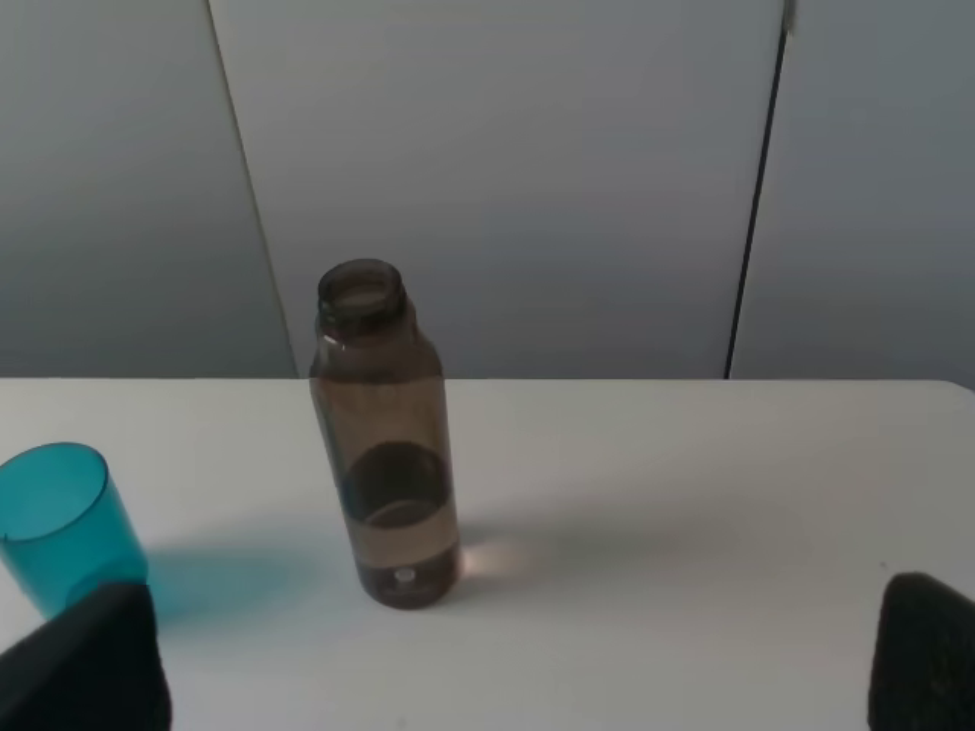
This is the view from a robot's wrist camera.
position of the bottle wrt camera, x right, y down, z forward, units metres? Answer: -0.049, 0.000, 0.416
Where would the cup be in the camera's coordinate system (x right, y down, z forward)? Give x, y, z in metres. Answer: -0.209, 0.085, 0.468
